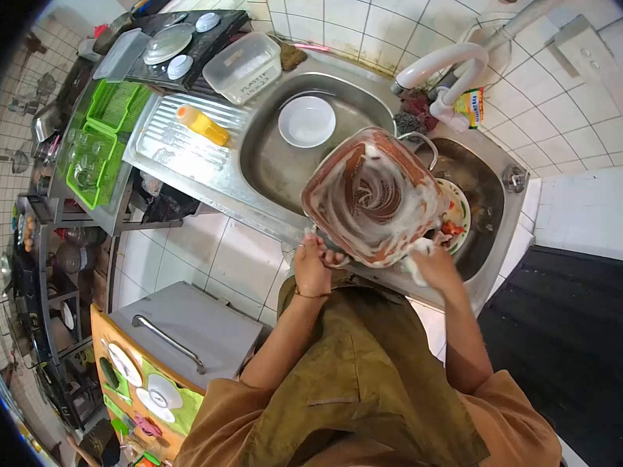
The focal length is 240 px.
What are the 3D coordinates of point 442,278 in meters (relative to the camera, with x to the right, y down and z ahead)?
(0.230, 0.079, 0.373)

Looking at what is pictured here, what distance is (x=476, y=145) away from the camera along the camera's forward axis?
0.519 metres

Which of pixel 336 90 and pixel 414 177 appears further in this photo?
pixel 336 90

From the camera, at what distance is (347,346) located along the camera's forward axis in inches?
12.41

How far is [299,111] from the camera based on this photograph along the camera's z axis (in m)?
0.615

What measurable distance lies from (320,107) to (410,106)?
0.242 meters

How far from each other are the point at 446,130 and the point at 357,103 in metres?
0.264

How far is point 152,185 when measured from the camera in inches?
28.69

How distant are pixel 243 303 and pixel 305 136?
3.581 feet

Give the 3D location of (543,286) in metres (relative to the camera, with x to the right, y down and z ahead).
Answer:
(1.330, 0.302, 0.864)

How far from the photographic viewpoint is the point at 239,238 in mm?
1403

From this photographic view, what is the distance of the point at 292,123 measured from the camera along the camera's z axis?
24.83 inches

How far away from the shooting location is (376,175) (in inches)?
20.89

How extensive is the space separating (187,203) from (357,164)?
1.973 feet

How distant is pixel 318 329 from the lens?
1.312 ft

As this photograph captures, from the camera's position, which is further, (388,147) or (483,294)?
(483,294)

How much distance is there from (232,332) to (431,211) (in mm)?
1044

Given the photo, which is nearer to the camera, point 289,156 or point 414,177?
point 414,177

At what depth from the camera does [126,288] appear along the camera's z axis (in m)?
1.455

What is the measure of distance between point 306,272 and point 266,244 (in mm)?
1027

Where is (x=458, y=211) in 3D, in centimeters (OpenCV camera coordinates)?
(39.9, -6.4, 56.4)
